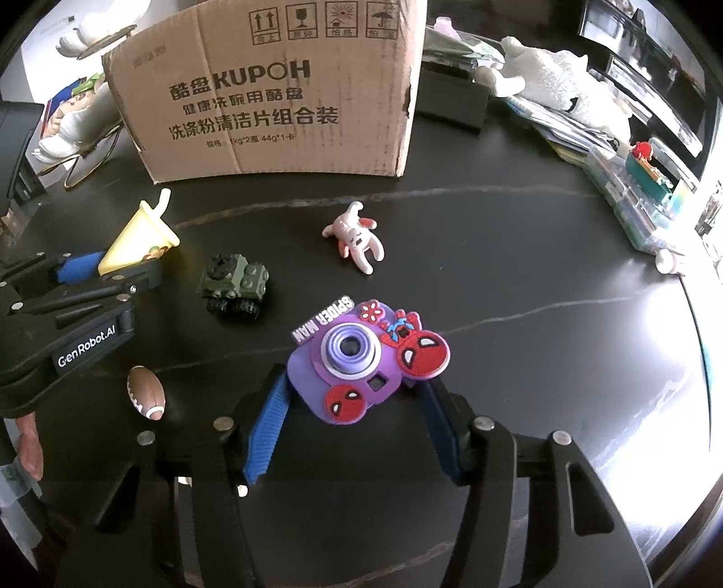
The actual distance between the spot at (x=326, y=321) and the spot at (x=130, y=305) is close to 9 cm.
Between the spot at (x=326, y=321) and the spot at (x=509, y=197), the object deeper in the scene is the spot at (x=509, y=197).
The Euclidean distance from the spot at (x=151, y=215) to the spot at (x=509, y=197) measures 26 cm.
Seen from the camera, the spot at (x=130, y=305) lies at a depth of 9 cm.
